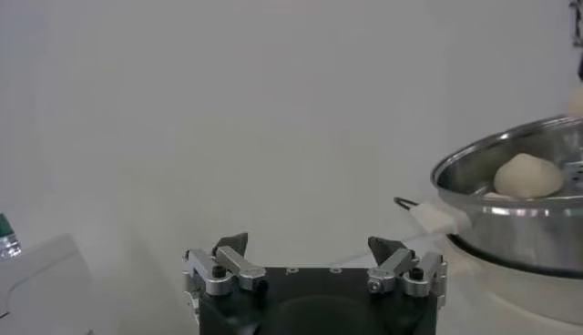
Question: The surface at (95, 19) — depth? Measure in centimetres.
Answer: 60.8cm

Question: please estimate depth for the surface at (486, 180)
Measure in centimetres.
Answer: 44.4cm

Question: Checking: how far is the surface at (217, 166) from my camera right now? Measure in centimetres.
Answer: 65.7cm

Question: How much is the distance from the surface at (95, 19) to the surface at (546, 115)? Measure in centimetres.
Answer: 95.7cm

